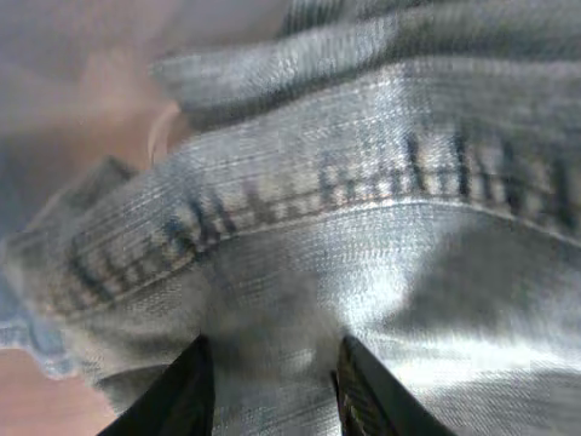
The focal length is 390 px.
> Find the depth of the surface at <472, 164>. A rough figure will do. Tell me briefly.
The depth of the surface at <472, 164> is 11 centimetres.
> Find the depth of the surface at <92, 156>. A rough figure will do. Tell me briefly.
The depth of the surface at <92, 156> is 15 centimetres.
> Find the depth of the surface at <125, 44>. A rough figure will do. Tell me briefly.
The depth of the surface at <125, 44> is 13 centimetres.
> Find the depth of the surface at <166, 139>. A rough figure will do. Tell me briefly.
The depth of the surface at <166, 139> is 14 centimetres.
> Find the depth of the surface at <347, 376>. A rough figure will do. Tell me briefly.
The depth of the surface at <347, 376> is 8 centimetres.
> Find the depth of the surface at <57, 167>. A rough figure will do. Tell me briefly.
The depth of the surface at <57, 167> is 16 centimetres.
